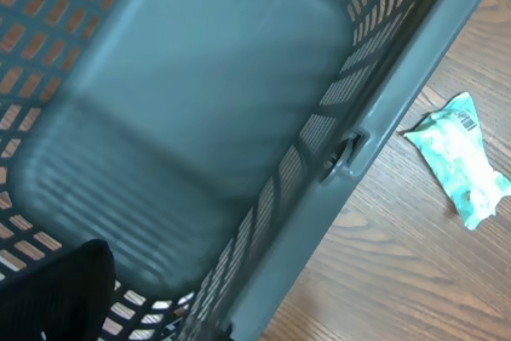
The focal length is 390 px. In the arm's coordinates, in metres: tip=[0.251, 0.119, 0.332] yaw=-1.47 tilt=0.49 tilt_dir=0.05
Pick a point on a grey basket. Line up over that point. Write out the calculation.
Grey basket: pixel (229, 32)
Spot straight below the gripper: (308, 210)
Offset right in the picture ≈ -0.083 m
Offset up in the picture ≈ 0.141 m
Picture right, in the arm's axes = (cos(yaw), sin(yaw)) = (cos(-1.47), sin(-1.47)) = (0.101, -0.995)
Picture up, in the arm's axes = (-sin(yaw), cos(yaw)) = (0.995, 0.101)
Move = offset right * picture right + offset up * picture up = -0.083 * (0.101, -0.995) + 0.141 * (0.995, 0.101) = (0.132, 0.097) m
Target = tip + move = (0.251, 0.119) + (0.132, 0.097) = (0.383, 0.216) m
Distance to move = sqrt(0.132^2 + 0.097^2) = 0.164 m
Lined up before moving (within 0.02 m)? 0.164 >= 0.02, so no
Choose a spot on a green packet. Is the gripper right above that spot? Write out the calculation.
Green packet: pixel (447, 136)
Spot straight below the gripper: (308, 210)
Offset right in the picture ≈ 0.157 m
Offset up in the picture ≈ 0.033 m
Picture right, in the arm's axes = (cos(yaw), sin(yaw)) = (cos(-1.47), sin(-1.47)) = (0.101, -0.995)
Picture up, in the arm's axes = (-sin(yaw), cos(yaw)) = (0.995, 0.101)
Move = offset right * picture right + offset up * picture up = 0.157 * (0.101, -0.995) + 0.033 * (0.995, 0.101) = (0.049, -0.153) m
Target = tip + move = (0.251, 0.119) + (0.049, -0.153) = (0.300, -0.034) m
Distance to move = sqrt(0.049^2 + (-0.153)^2) = 0.161 m
Lined up (within 0.02 m)? 0.161 >= 0.02, so no
